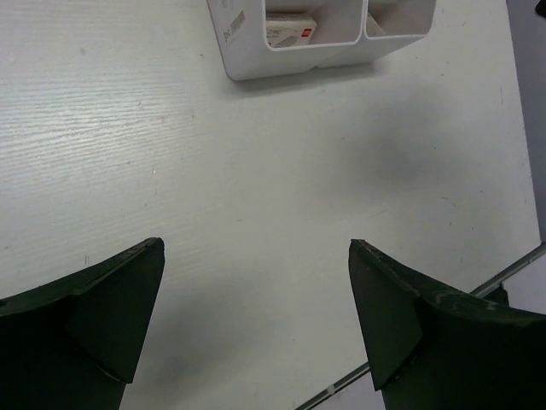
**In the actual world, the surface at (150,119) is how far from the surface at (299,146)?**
0.141 meters

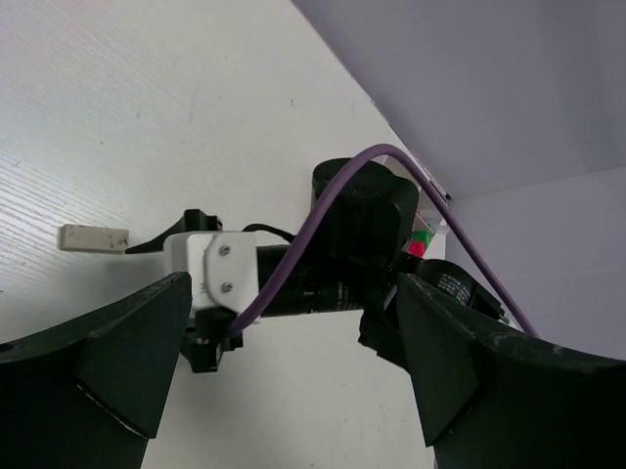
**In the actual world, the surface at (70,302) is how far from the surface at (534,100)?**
0.827 meters

